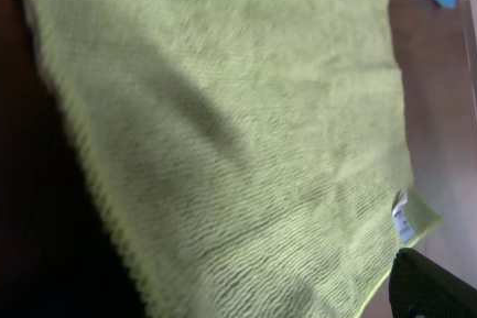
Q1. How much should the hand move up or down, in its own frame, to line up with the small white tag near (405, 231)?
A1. Down: 11.8 cm

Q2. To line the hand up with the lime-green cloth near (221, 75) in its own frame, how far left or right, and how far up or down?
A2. Left: 1.1 cm, up: 3.4 cm

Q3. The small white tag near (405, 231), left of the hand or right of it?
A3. Right

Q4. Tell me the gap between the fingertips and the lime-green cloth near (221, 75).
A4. Roughly 7.1 cm

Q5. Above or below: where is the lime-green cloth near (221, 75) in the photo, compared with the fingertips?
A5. Above

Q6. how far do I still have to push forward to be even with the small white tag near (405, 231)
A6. Roughly 15.0 cm

